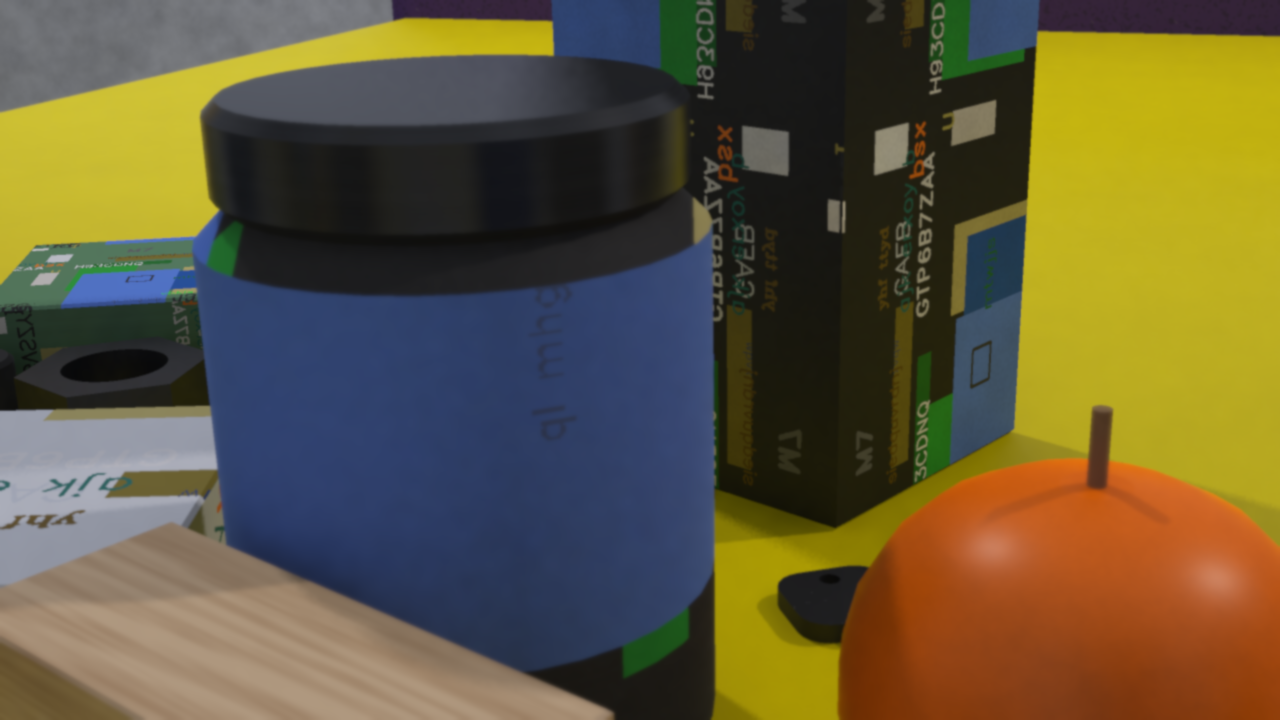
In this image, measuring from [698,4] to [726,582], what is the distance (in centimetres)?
11.3

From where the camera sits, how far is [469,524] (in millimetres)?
200

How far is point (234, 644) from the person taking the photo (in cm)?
18.2

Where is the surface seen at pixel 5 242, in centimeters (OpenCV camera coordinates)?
(-23.1, -4.3, 56.9)

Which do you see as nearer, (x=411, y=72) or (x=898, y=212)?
(x=411, y=72)

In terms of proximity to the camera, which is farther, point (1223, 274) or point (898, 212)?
point (1223, 274)

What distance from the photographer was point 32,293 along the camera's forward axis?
0.398 metres

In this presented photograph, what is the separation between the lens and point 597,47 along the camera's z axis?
1.086 ft

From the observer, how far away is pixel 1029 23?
1.104 ft

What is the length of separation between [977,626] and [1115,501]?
2.5cm

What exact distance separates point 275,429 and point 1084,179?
49.1 centimetres

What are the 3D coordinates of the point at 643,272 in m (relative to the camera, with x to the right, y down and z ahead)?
(0.000, -0.011, 0.202)

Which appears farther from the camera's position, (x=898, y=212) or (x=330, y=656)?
(x=898, y=212)

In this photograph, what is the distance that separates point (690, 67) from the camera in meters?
0.315

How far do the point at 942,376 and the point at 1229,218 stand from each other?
0.274m

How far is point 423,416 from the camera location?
0.195 m

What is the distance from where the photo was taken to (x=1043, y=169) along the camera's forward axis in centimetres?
65.1
